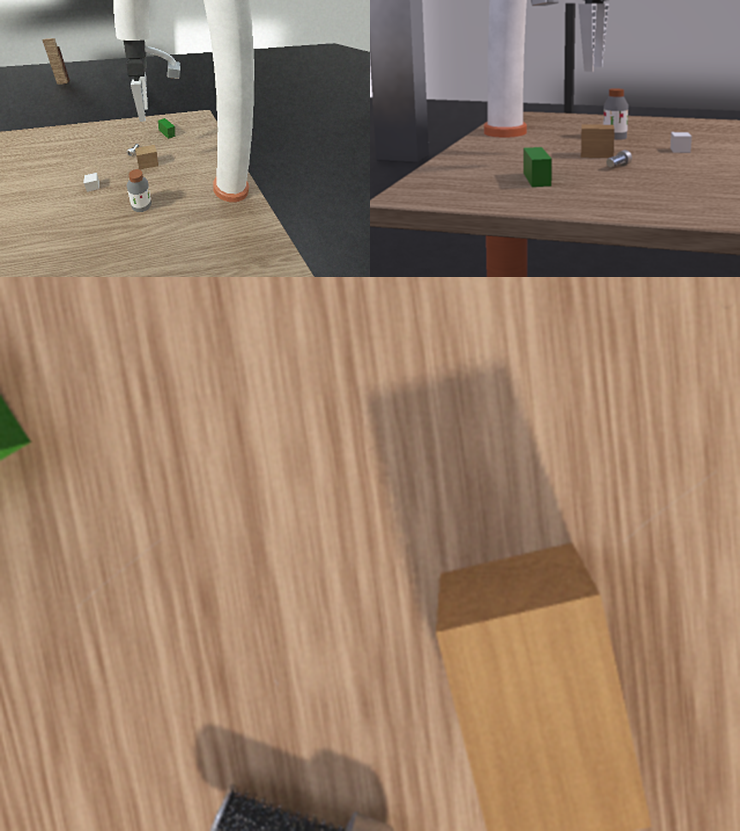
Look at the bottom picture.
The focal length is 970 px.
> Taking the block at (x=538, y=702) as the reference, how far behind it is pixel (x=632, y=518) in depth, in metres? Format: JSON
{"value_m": 0.041}
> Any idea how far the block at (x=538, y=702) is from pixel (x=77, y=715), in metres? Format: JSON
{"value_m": 0.139}
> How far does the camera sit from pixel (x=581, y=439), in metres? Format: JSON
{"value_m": 0.256}
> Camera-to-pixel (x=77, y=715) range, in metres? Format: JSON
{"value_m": 0.287}
